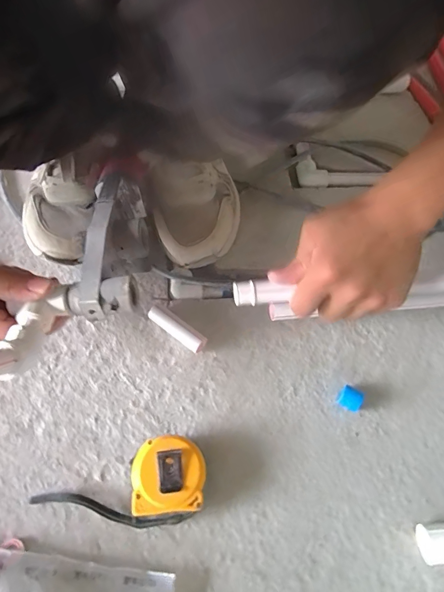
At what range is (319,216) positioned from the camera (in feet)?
1.055

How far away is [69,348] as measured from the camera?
1.367ft

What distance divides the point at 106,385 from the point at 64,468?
0.280 ft

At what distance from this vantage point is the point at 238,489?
1.172 ft

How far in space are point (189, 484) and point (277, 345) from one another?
0.580 feet

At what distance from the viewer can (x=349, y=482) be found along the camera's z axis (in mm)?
366

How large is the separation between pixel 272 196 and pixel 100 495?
41.7 centimetres

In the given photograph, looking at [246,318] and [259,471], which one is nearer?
[259,471]

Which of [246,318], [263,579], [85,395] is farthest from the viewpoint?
[246,318]

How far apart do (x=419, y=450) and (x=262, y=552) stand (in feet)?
0.610

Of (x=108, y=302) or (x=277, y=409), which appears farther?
(x=277, y=409)

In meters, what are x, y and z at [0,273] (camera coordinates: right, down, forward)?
(-0.186, -0.019, 0.316)

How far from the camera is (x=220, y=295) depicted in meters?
0.463

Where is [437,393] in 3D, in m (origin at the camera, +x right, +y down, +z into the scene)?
(0.236, 0.107, 0.413)

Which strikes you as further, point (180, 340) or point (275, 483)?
point (180, 340)

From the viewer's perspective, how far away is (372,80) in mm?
134

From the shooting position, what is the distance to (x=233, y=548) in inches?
13.15

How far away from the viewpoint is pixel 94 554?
32.7cm

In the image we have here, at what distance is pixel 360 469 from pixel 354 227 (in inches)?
9.40

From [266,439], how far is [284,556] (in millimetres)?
99

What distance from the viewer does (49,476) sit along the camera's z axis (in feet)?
1.165

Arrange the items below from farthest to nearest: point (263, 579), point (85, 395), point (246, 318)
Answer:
point (246, 318), point (85, 395), point (263, 579)

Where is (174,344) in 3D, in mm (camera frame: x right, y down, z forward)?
(-53, 54, 424)
